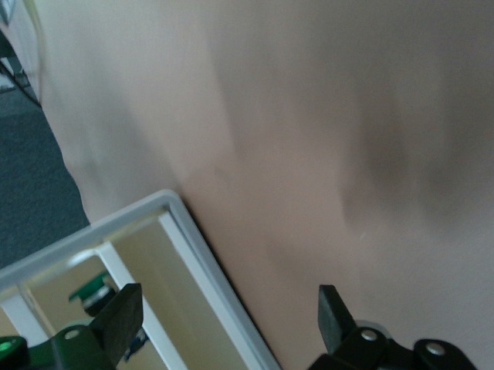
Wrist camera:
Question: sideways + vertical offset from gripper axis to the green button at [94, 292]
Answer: 5.2 inches to the left, 1.7 inches down.

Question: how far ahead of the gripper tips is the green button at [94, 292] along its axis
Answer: 4.1 inches.

